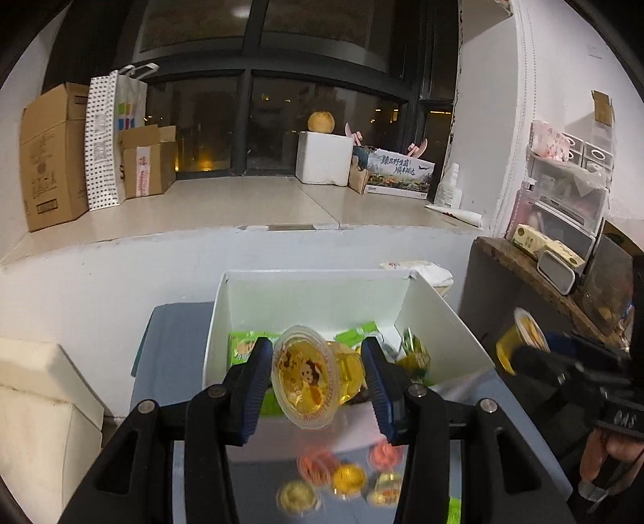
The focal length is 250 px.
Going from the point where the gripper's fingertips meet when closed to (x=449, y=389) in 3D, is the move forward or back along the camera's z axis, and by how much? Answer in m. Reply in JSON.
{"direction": "forward", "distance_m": 0.061}

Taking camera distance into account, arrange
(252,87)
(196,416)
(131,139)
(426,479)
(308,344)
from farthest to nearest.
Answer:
(252,87) → (131,139) → (308,344) → (196,416) → (426,479)

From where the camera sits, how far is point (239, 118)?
72.2 cm

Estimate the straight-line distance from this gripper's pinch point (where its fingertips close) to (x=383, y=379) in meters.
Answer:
0.05

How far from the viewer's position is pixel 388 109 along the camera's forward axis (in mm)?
881

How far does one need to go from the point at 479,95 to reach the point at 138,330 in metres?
1.23

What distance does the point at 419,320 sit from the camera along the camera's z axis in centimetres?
35.6

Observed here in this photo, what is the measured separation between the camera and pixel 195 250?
15.95 inches

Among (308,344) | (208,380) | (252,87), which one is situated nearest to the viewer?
(308,344)

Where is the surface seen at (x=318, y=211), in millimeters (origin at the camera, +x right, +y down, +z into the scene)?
(3, -149, 537)

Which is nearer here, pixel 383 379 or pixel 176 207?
pixel 383 379

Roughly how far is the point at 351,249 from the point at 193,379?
1.272ft

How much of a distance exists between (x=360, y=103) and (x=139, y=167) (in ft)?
2.83

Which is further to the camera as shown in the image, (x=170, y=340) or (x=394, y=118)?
(x=394, y=118)

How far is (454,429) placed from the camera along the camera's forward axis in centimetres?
6.0

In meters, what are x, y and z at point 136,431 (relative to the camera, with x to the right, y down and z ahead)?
(-0.055, 0.046, 0.049)

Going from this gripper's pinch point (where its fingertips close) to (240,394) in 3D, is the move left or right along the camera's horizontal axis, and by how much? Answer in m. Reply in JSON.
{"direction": "left", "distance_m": 0.026}

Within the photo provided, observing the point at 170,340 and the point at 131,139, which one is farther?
the point at 131,139

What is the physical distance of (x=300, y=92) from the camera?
29.55 inches

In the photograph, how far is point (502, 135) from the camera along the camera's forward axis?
0.52 m

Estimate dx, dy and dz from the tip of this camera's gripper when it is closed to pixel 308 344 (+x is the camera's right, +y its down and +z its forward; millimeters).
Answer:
(-4, -1, -6)

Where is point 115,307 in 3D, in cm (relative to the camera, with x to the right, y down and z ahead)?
(-42.8, 6.0, 39.4)

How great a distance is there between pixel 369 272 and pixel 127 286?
45.2 centimetres

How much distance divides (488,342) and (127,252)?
5.441ft

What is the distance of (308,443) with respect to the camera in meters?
0.19

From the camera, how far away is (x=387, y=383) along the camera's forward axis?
0.265 ft

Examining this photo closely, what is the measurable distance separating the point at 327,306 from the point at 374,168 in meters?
0.58
